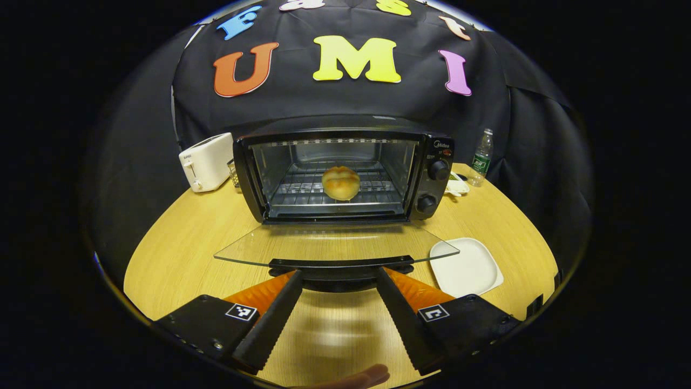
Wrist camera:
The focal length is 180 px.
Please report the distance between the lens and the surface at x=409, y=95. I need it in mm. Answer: Approximately 527 millimetres.
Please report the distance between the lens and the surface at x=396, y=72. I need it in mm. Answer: Approximately 479 millimetres.
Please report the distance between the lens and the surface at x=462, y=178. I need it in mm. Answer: Approximately 480 millimetres.
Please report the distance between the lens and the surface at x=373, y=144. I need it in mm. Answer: Approximately 434 millimetres.
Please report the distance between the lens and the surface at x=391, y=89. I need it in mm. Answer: Approximately 523 millimetres.
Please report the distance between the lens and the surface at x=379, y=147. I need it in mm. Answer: Approximately 434 millimetres.
